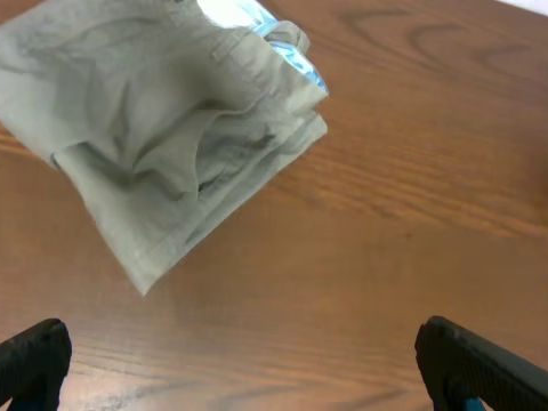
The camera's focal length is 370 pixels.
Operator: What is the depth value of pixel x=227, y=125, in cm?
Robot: 35.3
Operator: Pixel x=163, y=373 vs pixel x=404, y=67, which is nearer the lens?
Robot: pixel x=163, y=373
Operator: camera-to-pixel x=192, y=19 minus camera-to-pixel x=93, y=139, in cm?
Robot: 6.7
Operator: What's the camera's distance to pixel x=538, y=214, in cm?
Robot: 49.9
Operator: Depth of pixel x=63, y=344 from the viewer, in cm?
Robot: 9.1
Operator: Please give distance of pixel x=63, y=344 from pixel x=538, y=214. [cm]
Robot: 56.6
